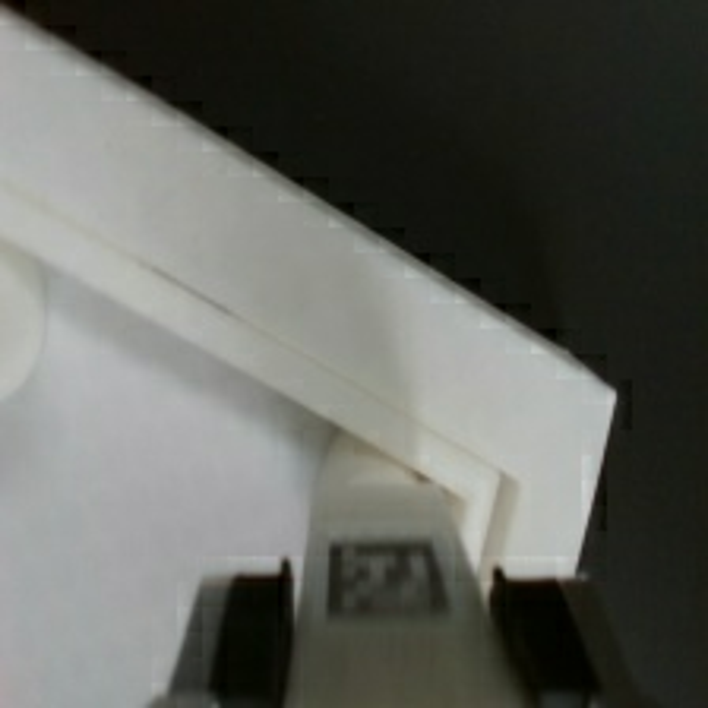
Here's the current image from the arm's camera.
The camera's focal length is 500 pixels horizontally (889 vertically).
- dist the surface at (128, 627) to the surface at (4, 478)?
A. 0.010 m
B. 0.016 m
C. 0.026 m
D. 0.042 m
- D.
- How far is it from the surface at (671, 614) over to the surface at (504, 241)?
A. 0.175 m
B. 0.026 m
C. 0.049 m
D. 0.092 m
- D.
- How far away does the surface at (308, 396) sit from the point where this was shot?
A. 0.412 m
B. 0.221 m
C. 0.768 m
D. 0.118 m
- D.
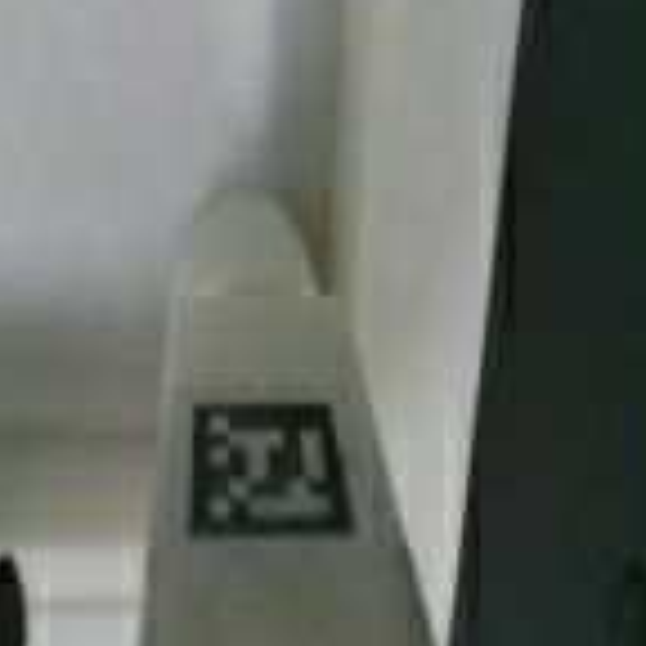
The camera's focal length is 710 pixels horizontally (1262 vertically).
- dist the surface at (271, 527) to the surface at (459, 639)?
A. 0.120 m
B. 0.060 m
C. 0.241 m
D. 0.030 m
- A.
- How far is it from the surface at (69, 392) over to the surface at (486, 150)?
A. 0.064 m
B. 0.091 m
- B.
- How far away does the surface at (69, 392) sit from the point where this was shot?
A. 0.215 m
B. 0.152 m
- B.
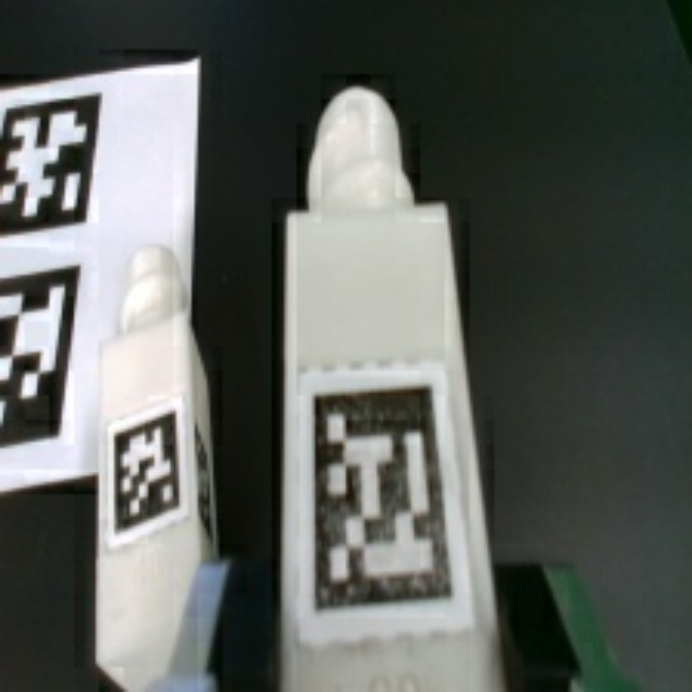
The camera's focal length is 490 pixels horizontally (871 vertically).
- dist the surface at (254, 91) to the surface at (251, 449)?
A. 0.076 m
B. 0.112 m
C. 0.165 m
D. 0.243 m
- B.
- How far is it from the surface at (168, 152) over to the surface at (13, 329)?
A. 0.110 m
B. 0.077 m
C. 0.054 m
- B.
- How far away does the surface at (60, 162) sit from the point where this was shot?
A. 0.232 m
B. 0.133 m
- A.
